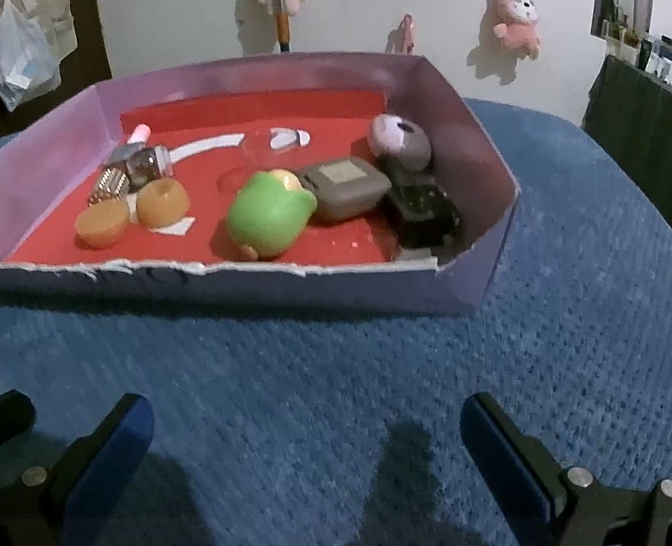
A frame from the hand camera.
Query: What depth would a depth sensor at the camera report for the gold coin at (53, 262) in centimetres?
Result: not found
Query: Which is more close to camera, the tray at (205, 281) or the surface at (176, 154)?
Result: tray at (205, 281)
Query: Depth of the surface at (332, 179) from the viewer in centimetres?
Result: 21.0
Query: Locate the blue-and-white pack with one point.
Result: blue-and-white pack not visible
